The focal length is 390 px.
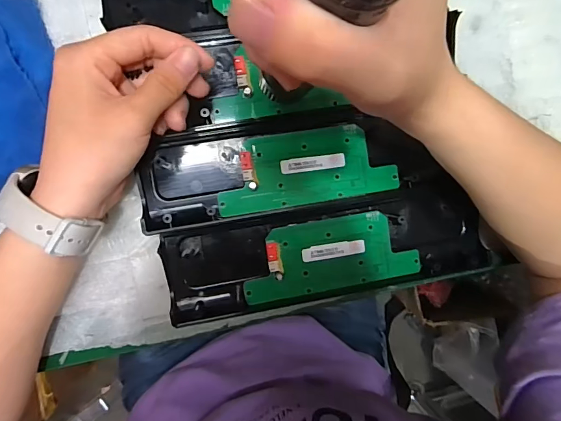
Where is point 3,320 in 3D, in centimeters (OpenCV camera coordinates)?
(-16.0, 6.4, 22.6)

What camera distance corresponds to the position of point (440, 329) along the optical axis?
1.071m

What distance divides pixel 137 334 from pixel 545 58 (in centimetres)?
39.7

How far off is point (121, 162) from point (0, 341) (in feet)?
0.423

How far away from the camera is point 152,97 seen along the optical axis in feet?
0.725

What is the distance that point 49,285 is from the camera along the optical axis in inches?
9.35

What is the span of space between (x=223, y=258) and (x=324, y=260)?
7.7 centimetres

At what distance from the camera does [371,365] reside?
44.4 centimetres

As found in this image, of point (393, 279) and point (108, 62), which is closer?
point (108, 62)

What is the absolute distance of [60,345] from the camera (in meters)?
0.293

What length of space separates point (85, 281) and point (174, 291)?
64mm

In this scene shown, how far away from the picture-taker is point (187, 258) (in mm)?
294

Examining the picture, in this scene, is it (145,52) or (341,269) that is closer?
(145,52)

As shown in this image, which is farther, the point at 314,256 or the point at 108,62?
the point at 314,256

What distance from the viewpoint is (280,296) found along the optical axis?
29.4 centimetres

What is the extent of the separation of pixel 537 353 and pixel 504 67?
22.2cm

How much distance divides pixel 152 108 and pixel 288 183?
11.3 cm

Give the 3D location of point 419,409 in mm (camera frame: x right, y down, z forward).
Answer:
(371, 533, 1030)

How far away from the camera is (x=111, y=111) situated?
211 mm

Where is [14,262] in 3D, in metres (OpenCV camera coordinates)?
(-0.150, 0.030, 0.221)

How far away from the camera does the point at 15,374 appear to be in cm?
25.3
